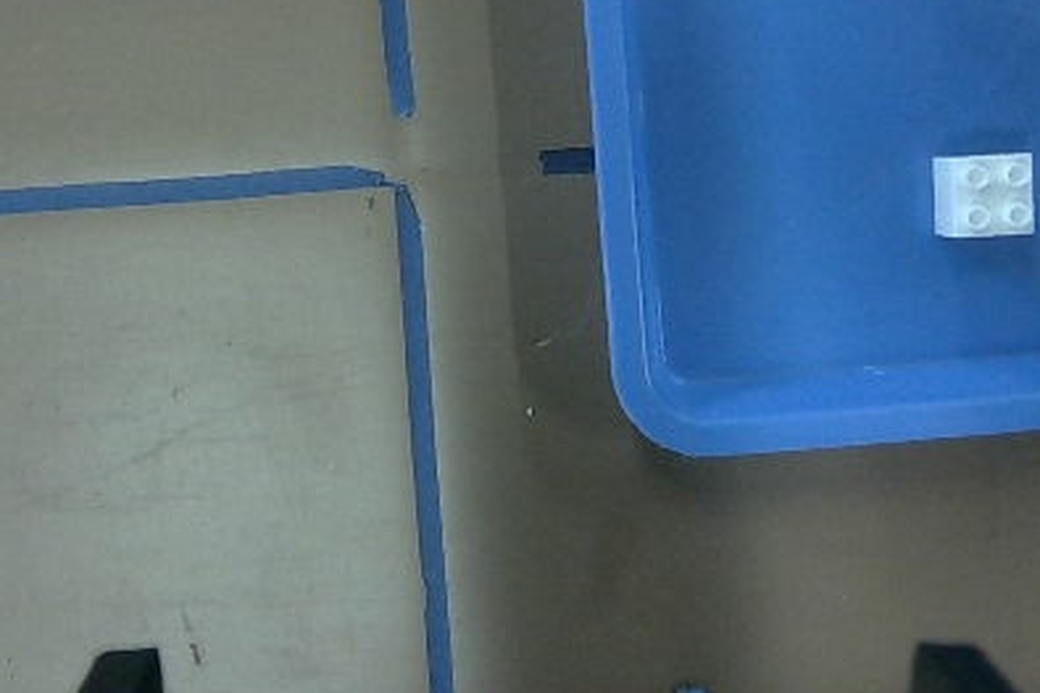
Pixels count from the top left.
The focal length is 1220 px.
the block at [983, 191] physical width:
4 cm.
